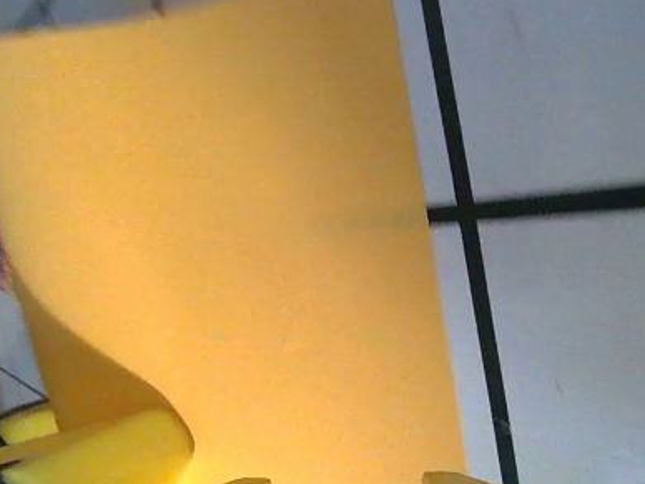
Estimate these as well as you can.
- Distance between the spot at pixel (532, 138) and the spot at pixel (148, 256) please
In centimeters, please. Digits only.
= 11.9
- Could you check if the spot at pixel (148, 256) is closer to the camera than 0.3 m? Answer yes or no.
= Yes
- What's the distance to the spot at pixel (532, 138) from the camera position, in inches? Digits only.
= 3.9
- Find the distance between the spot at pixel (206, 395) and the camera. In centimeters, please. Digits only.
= 18.4
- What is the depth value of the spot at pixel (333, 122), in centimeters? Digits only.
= 13.7
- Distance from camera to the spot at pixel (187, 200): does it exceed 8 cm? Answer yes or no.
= Yes
